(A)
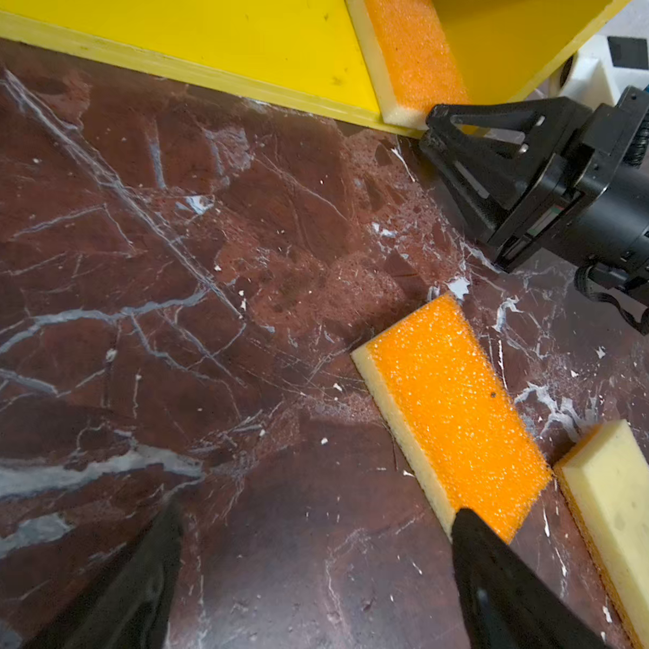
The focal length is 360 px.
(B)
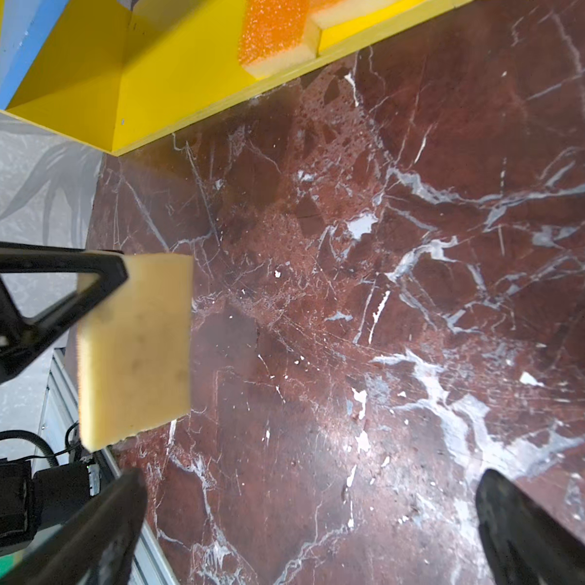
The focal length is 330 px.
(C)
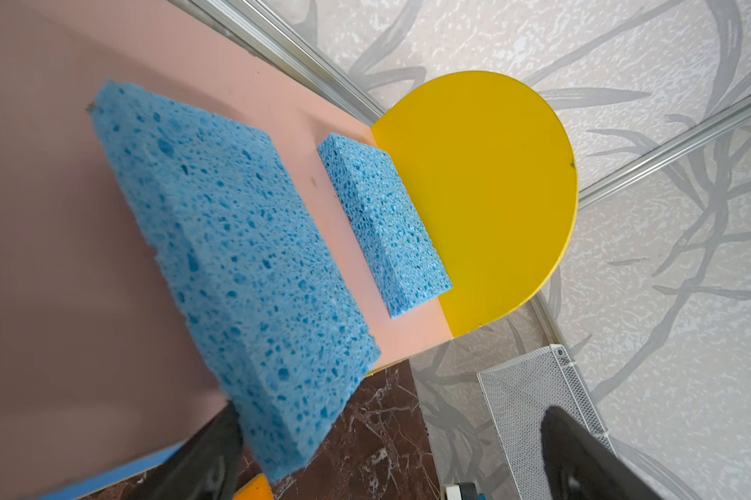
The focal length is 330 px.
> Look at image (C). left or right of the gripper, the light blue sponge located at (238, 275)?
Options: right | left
left
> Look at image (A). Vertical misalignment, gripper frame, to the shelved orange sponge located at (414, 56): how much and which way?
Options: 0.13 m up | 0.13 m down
0.13 m up
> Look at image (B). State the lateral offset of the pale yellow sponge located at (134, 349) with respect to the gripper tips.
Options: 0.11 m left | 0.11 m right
0.11 m left
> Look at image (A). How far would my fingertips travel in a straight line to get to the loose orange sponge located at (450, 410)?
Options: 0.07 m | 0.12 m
0.12 m
